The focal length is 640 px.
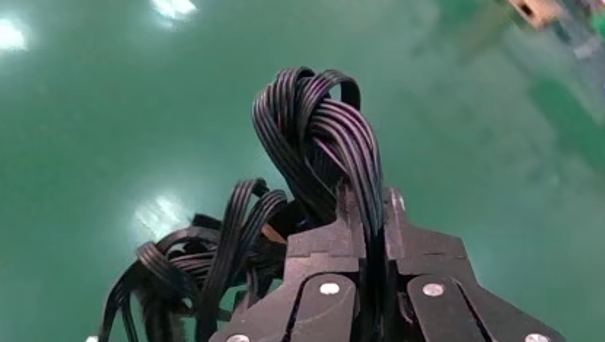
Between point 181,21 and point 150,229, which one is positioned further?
point 181,21

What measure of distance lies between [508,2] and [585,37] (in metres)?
1.492

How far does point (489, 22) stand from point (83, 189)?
176.24 inches

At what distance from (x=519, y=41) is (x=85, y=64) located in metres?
4.410

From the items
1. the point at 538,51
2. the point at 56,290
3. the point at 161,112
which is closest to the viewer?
the point at 56,290

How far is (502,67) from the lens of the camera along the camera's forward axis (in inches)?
194.98

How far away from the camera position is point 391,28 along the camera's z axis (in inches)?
163.82

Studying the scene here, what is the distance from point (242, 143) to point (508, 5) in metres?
4.627

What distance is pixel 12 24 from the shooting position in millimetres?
2222

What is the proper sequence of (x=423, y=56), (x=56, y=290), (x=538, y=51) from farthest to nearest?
(x=538, y=51)
(x=423, y=56)
(x=56, y=290)

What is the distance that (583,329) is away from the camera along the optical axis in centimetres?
314.5

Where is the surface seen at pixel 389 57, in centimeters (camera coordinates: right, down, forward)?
(53.1, -68.3, 385.6)

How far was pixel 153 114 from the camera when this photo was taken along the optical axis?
2349 mm

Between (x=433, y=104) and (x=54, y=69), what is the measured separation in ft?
7.513

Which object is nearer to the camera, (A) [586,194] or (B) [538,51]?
(A) [586,194]

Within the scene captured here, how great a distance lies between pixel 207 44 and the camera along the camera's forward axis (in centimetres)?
282.8

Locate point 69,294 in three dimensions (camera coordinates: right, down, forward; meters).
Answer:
(-0.621, 0.332, 1.706)

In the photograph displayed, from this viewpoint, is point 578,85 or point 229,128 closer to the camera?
point 229,128

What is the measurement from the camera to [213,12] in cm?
301.0

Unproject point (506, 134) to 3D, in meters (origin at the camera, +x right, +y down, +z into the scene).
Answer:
(1.351, -0.239, 4.164)

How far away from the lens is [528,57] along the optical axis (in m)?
5.550

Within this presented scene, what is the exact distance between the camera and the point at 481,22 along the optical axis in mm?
5398

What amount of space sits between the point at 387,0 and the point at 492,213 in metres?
1.796
